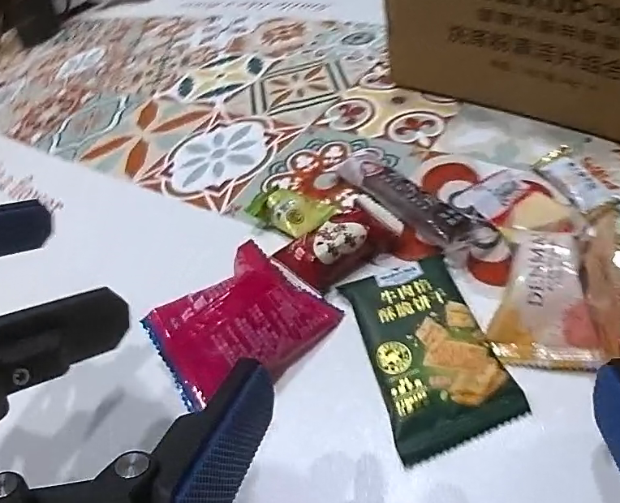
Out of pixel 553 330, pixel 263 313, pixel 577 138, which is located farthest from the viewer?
pixel 577 138

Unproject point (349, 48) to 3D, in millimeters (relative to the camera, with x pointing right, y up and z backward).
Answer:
(30, 185, -432)

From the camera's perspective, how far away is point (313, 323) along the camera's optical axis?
21.6 centimetres

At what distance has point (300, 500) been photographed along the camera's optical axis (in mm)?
172

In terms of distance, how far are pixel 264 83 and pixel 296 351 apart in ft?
0.88

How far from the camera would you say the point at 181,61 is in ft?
1.59

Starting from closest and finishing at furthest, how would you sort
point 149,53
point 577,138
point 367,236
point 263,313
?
1. point 263,313
2. point 367,236
3. point 577,138
4. point 149,53

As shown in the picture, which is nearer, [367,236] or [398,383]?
[398,383]

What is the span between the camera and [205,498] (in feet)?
0.28

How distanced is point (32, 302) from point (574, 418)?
0.30 meters

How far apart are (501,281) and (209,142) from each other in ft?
0.76

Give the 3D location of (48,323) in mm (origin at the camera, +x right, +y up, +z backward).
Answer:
(-69, -19, -117)

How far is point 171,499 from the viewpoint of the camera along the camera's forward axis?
0.08 metres

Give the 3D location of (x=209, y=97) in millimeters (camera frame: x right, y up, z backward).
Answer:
(-90, 127, -409)

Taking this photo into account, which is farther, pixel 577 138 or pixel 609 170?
pixel 577 138

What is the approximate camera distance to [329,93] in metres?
0.37

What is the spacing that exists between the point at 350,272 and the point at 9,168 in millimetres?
364

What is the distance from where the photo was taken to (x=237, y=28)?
530 millimetres

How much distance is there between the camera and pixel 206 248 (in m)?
0.28

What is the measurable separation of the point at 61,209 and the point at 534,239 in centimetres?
31.6

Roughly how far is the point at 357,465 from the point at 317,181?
0.565ft

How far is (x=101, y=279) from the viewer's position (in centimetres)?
27.8
